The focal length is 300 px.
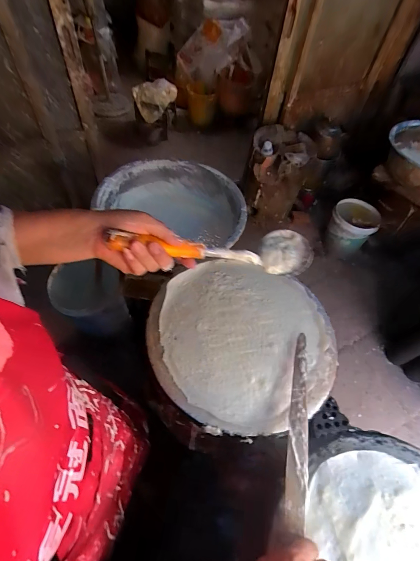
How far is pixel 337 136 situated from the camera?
178.1cm

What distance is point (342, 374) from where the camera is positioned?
146.6 cm

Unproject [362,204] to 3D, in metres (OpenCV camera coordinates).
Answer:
(0.899, -0.449, 1.736)

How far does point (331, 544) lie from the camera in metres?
0.400

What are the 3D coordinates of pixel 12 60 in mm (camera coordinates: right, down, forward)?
(-701, -779, 1048)

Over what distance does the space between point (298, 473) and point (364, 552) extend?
118 millimetres

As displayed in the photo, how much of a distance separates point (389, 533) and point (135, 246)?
20.54 inches

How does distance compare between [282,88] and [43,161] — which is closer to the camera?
[43,161]

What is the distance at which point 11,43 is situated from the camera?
1025 mm

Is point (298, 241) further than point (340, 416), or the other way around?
point (340, 416)

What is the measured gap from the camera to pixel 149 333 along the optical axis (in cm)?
56.6

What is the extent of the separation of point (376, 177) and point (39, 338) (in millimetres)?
1931

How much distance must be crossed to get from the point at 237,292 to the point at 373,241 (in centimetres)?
165.3

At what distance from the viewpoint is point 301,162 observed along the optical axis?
5.515ft

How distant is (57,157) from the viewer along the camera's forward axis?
1.388 metres

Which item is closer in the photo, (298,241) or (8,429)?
(8,429)

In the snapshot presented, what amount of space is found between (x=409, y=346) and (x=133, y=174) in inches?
57.20

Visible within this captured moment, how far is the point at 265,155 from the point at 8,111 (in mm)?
1234

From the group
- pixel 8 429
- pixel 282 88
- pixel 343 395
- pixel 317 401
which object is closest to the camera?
pixel 8 429

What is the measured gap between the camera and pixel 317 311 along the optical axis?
2.082 feet

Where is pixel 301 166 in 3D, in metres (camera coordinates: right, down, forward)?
(0.518, -0.645, 1.678)

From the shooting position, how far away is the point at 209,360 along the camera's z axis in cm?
53.5

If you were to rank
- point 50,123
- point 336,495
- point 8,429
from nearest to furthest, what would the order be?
point 8,429, point 336,495, point 50,123
